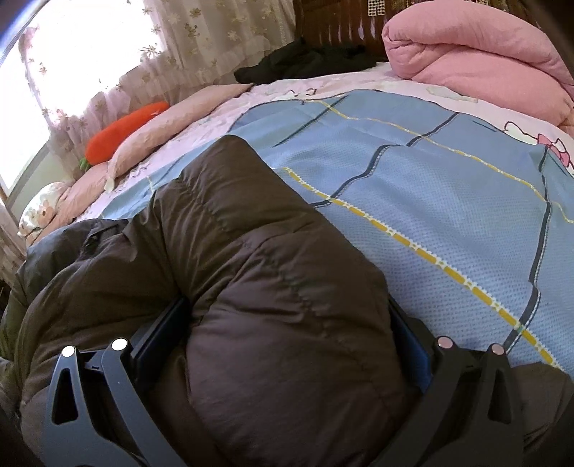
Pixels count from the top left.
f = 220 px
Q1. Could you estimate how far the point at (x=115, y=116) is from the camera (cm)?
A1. 75.9 centimeters

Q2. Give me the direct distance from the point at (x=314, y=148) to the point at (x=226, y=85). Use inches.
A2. 33.6 inches

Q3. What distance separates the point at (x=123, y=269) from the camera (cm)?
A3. 9.1 centimeters

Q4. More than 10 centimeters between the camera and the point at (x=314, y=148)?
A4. yes

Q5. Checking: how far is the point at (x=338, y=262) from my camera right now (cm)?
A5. 8.5 centimeters

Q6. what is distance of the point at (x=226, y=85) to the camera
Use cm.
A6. 79.6 centimeters

